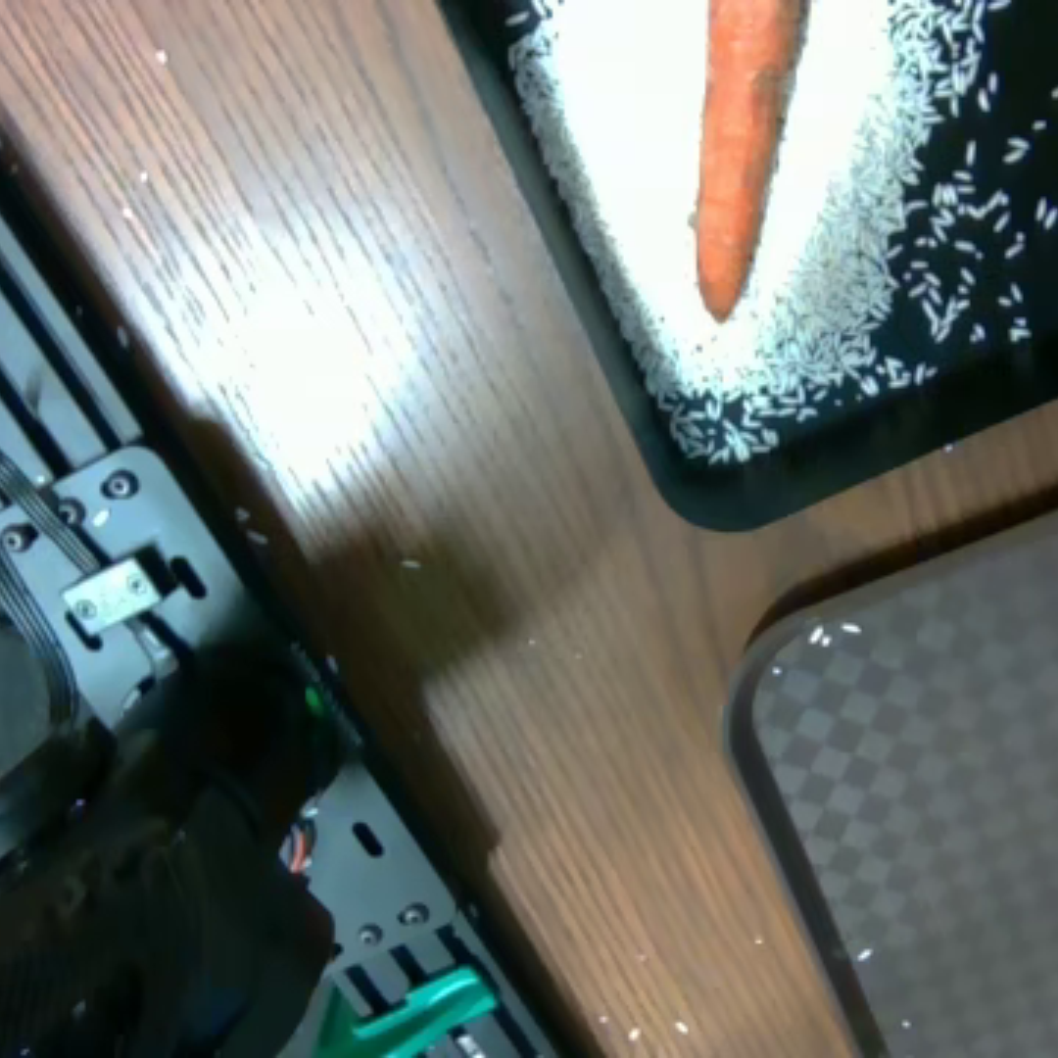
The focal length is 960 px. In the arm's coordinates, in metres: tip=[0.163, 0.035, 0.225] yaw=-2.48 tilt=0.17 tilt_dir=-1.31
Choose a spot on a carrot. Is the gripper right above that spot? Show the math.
Carrot: pixel (742, 77)
Spot straight below the gripper: (594, 420)
Offset right in the picture ≈ 0.041 m
Offset up in the picture ≈ 0.103 m
Picture right, in the arm's axes = (cos(yaw), sin(yaw)) = (cos(-2.48), sin(-2.48)) = (-0.789, -0.614)
Picture up, in the arm's axes = (-sin(yaw), cos(yaw)) = (0.614, -0.789)
Move = offset right × picture right + offset up × picture up = 0.041 × (-0.789, -0.614) + 0.103 × (0.614, -0.789) = (0.031, -0.106) m
New position = tip + move = (0.163, 0.035) + (0.031, -0.106) = (0.194, -0.071) m
Length of the move = √(0.031² + (-0.106)²) = 0.110 m
Lined up (within 0.02 m)? 0.110 ≥ 0.02, so no
